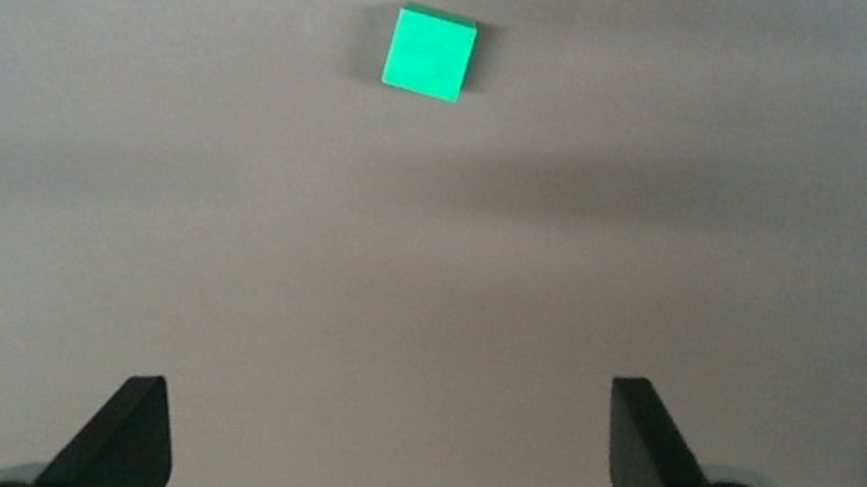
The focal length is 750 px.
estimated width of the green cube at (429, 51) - 36mm
